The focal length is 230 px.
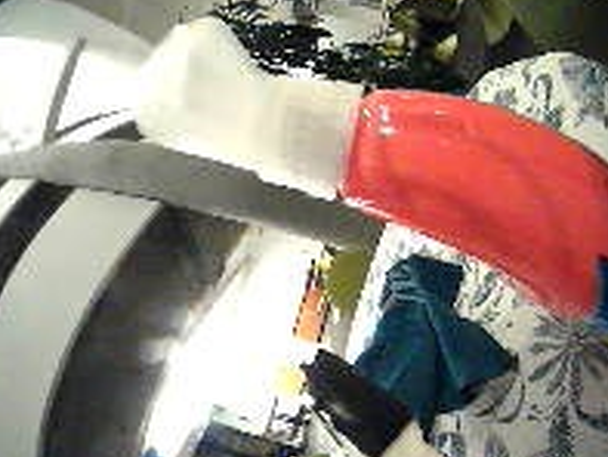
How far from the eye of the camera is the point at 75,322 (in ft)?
3.60

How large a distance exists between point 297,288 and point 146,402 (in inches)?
150.88

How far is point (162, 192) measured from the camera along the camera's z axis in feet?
6.17

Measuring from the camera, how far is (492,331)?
0.20 meters

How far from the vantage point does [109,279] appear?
1386 mm

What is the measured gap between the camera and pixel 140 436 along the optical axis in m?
1.85

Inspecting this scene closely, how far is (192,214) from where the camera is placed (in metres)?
2.36

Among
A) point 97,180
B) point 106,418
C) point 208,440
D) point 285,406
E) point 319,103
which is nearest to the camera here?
point 319,103

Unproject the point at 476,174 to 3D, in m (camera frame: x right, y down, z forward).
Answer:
(0.029, -0.010, 0.034)

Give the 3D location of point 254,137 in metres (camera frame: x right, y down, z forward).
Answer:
(-0.012, -0.023, 0.059)

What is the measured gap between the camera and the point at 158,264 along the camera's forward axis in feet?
6.49

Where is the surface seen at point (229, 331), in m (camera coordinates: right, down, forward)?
(-1.666, 2.297, 4.794)

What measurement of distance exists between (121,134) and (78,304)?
3.34 metres

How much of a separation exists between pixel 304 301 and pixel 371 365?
5121mm

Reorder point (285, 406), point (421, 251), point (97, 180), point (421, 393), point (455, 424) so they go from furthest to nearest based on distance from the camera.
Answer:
point (285, 406), point (97, 180), point (421, 251), point (421, 393), point (455, 424)

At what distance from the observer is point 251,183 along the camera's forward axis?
1.85 m

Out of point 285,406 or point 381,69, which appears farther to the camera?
point 285,406

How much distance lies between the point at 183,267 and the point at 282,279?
3137 mm

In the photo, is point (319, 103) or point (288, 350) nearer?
point (319, 103)

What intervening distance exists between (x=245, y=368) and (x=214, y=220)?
337.9 cm

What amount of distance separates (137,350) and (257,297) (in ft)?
11.62

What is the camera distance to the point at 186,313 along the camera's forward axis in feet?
8.79

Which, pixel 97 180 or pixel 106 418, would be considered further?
pixel 97 180
